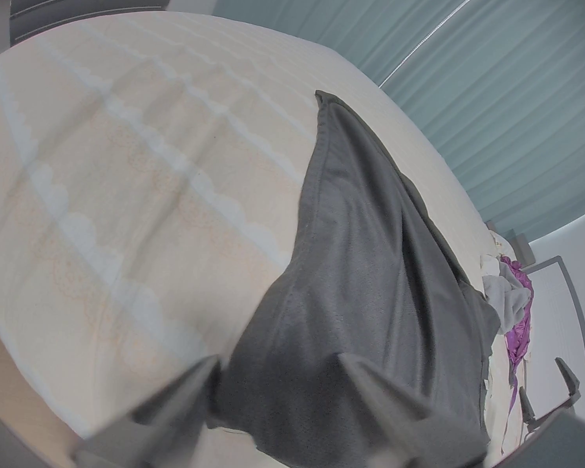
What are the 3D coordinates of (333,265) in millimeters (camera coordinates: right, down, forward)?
(27, 21, 135)

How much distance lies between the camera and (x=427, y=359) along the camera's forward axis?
14.8 centimetres

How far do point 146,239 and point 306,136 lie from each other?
0.635ft

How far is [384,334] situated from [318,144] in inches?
7.80

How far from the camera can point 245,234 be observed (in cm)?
12.3

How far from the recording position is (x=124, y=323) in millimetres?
69

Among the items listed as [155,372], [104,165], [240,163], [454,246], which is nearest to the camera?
[155,372]

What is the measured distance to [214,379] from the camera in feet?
0.259

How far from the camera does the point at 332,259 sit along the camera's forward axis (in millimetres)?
137

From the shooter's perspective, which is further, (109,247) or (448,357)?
(448,357)

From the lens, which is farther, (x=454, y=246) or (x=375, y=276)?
(x=454, y=246)

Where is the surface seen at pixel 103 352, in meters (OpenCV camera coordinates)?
(-0.084, 0.050, 0.058)

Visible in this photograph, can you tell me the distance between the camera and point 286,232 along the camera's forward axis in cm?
14.2

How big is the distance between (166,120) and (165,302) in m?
0.136

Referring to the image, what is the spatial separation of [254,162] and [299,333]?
0.128m

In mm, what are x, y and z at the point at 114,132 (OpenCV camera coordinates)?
(-122, -75, 105)

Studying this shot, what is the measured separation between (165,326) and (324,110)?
313mm

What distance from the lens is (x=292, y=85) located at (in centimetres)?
28.3

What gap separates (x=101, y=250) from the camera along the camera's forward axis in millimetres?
76

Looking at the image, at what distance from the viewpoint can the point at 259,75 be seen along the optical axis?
248mm

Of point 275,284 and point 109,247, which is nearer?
point 109,247

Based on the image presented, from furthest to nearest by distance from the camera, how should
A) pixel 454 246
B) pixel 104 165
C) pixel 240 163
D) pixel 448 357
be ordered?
1. pixel 454 246
2. pixel 448 357
3. pixel 240 163
4. pixel 104 165
